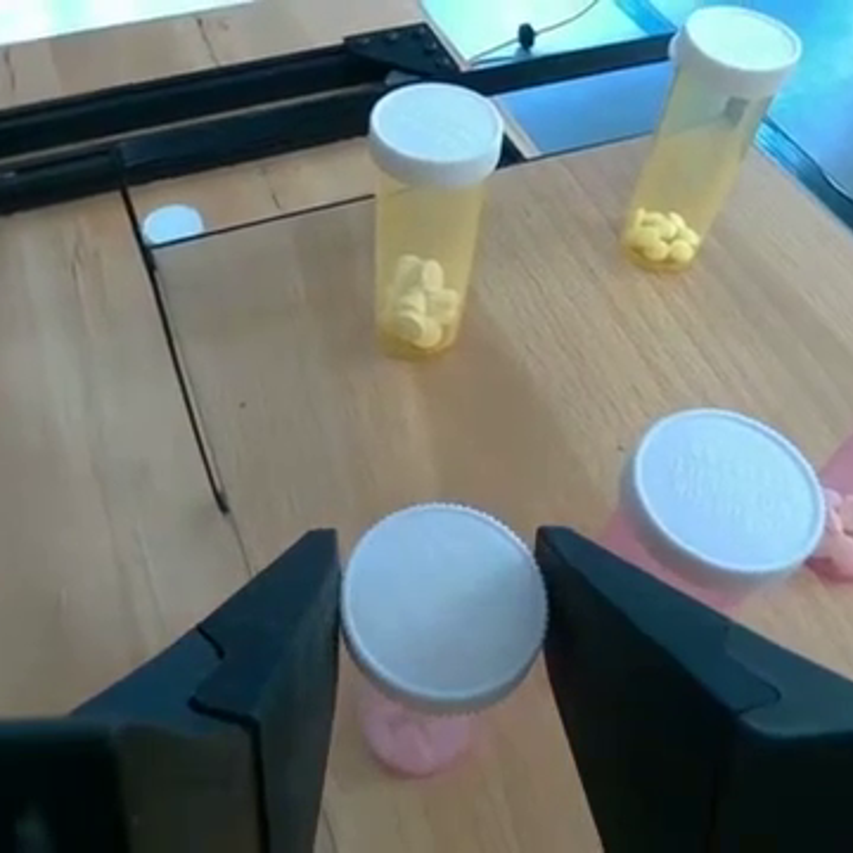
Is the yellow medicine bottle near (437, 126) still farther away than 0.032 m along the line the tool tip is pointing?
yes

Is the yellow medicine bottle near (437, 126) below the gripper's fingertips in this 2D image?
No.

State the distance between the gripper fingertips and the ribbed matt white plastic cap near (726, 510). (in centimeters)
Roughly 4 cm.

